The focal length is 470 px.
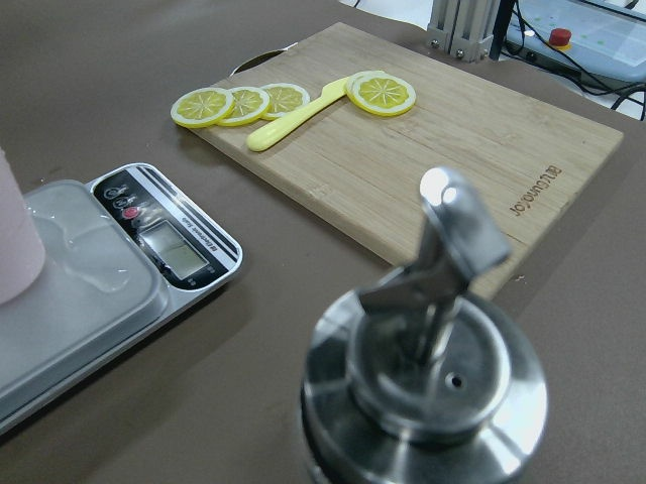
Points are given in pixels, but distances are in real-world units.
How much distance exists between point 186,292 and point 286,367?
76 mm

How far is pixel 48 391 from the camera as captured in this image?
244mm

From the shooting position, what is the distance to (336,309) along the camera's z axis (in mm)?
107

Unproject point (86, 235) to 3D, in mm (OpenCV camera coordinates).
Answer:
(-151, -3, 296)

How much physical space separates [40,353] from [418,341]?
0.23 metres

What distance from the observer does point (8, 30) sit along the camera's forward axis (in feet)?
1.91

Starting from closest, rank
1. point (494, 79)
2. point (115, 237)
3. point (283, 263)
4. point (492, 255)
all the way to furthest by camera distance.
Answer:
1. point (492, 255)
2. point (115, 237)
3. point (283, 263)
4. point (494, 79)

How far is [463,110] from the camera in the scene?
42.1cm

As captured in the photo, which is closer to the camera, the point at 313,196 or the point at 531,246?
the point at 531,246

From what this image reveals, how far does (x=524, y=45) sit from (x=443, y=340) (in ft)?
2.42

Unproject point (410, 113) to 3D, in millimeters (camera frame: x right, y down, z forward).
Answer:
(77, -114, 418)

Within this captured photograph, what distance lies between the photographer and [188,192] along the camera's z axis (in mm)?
377

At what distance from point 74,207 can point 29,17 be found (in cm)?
45.3

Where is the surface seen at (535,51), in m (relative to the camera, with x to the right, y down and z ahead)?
(0.311, -0.279, 0.687)

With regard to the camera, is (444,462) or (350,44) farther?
(350,44)

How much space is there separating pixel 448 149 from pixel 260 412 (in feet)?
0.83

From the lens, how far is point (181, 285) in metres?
0.29

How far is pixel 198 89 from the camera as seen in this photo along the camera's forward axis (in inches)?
18.96

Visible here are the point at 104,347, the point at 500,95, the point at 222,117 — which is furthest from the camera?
the point at 500,95

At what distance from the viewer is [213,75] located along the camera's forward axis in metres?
0.50

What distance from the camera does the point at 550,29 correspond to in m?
0.71

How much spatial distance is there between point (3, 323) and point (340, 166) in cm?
24.4

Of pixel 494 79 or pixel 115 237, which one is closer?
pixel 115 237
